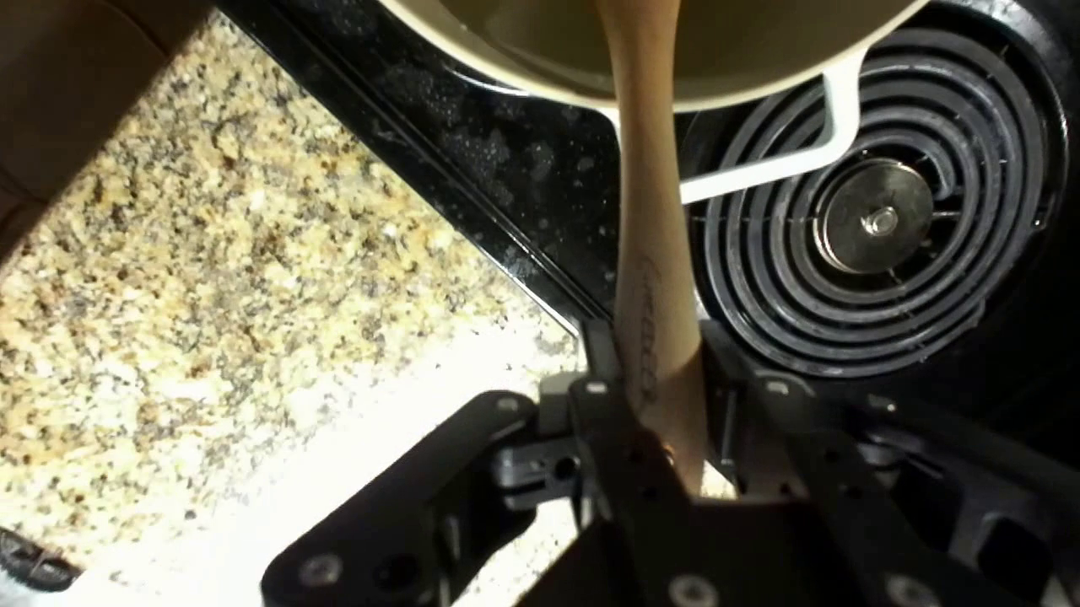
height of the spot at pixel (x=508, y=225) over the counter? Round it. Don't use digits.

two inches

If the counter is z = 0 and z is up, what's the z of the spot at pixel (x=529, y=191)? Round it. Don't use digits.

two inches

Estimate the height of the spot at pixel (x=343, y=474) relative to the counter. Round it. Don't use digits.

zero inches

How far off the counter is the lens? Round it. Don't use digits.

fifteen inches

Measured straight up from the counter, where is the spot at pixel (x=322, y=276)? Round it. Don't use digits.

zero inches

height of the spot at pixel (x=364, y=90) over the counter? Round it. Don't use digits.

two inches

